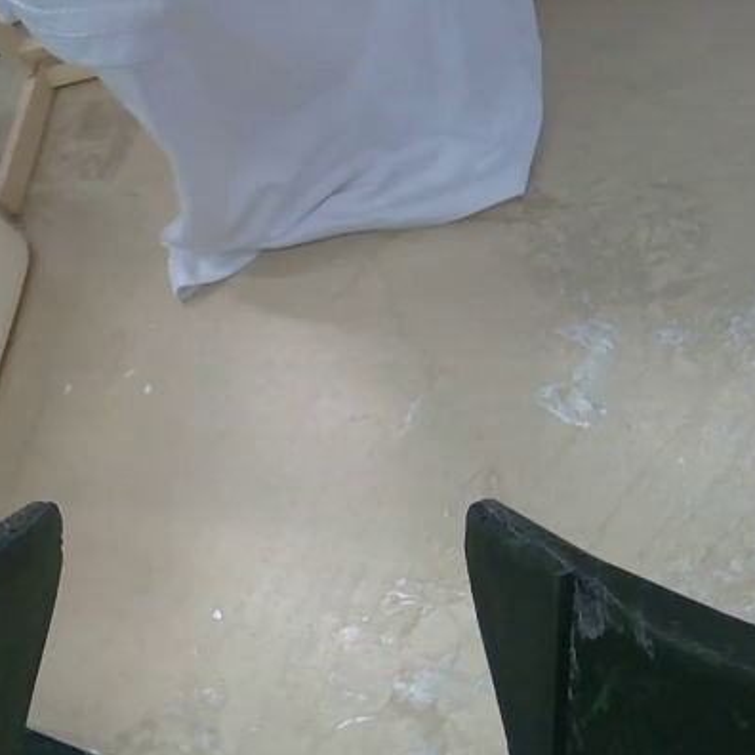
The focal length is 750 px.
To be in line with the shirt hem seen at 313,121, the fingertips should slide three centimetres to the right.
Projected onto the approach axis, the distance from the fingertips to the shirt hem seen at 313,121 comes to thirty-three centimetres.
